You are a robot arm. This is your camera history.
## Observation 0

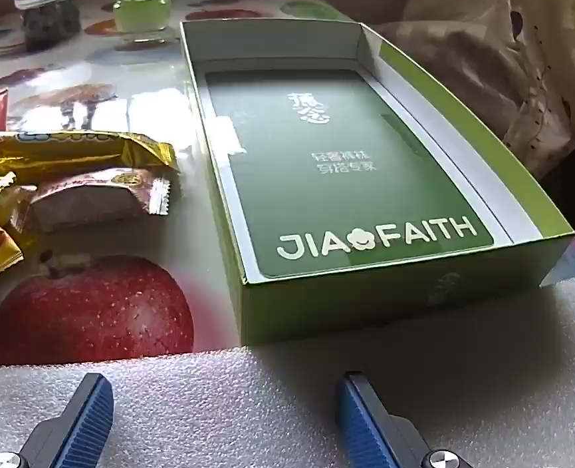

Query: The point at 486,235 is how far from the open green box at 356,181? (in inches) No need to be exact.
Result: 3 inches.
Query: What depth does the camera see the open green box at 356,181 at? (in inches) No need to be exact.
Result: 8 inches.
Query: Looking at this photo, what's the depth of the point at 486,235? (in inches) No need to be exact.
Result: 7 inches.
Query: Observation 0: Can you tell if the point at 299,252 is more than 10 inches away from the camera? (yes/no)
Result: No.
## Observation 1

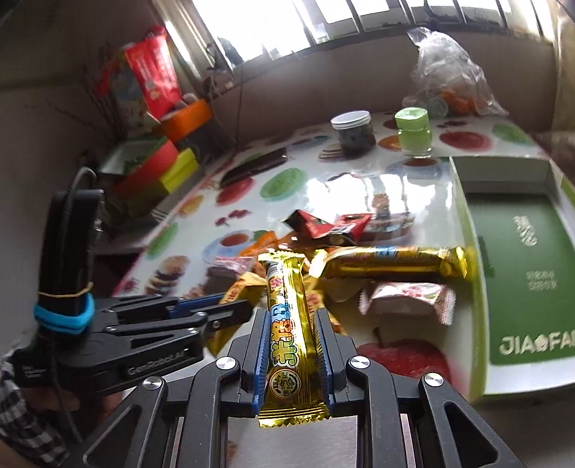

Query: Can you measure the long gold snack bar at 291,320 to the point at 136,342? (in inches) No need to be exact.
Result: 3 inches.
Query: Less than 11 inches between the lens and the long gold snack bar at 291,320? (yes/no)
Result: Yes.
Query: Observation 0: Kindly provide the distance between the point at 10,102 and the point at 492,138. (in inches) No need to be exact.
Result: 13 inches.
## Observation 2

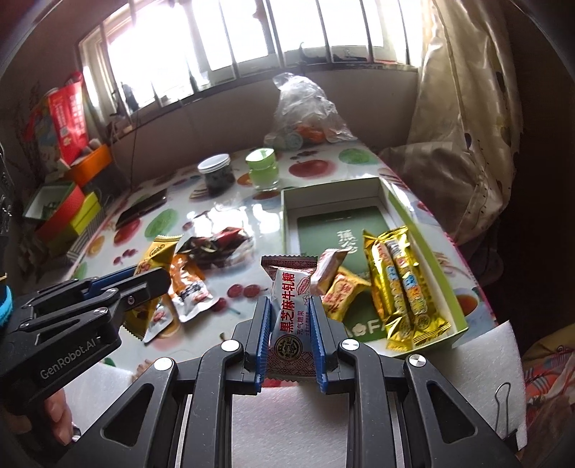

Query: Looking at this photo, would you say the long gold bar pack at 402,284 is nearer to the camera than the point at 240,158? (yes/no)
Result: Yes.
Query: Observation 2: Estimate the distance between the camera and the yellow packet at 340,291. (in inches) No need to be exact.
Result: 8 inches.
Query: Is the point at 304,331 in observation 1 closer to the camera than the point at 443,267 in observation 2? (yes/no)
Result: Yes.
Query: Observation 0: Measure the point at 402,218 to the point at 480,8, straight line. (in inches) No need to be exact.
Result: 25 inches.
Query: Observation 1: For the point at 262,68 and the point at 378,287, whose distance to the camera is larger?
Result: The point at 262,68.
